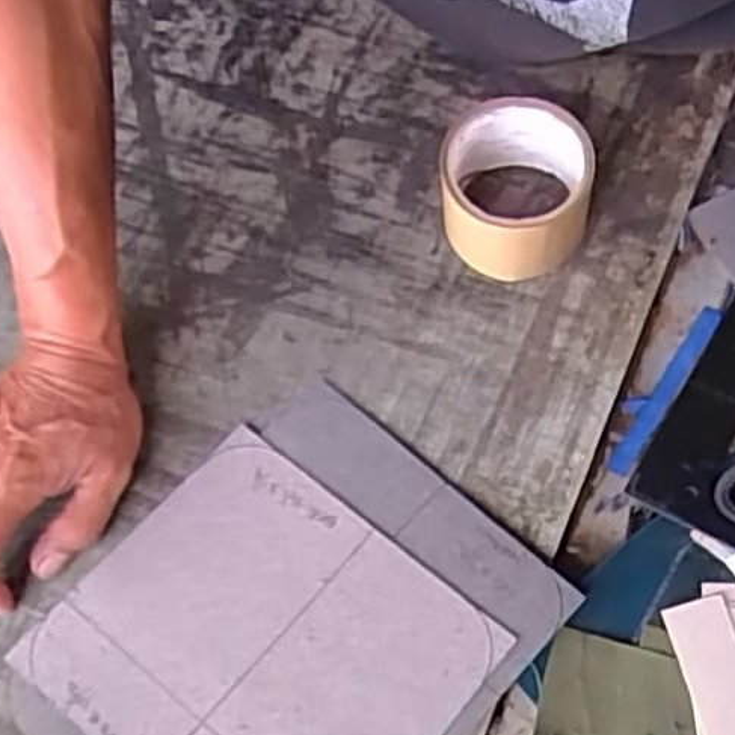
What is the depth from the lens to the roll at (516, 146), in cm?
54.0
